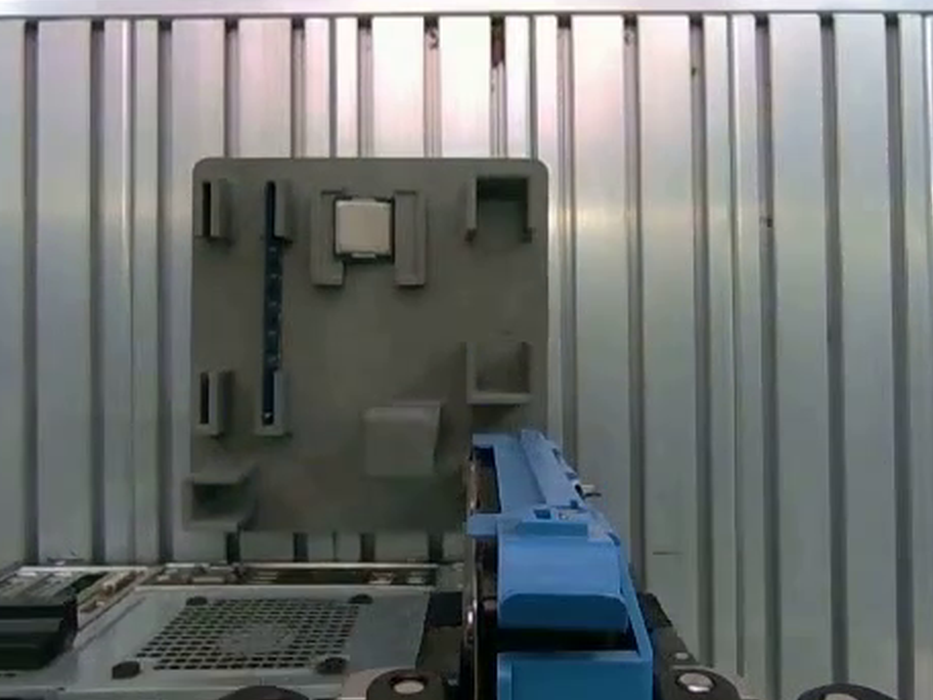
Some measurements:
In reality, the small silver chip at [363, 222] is 0.031 metres wide.
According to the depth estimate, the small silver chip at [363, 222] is 0.465 metres from the camera.
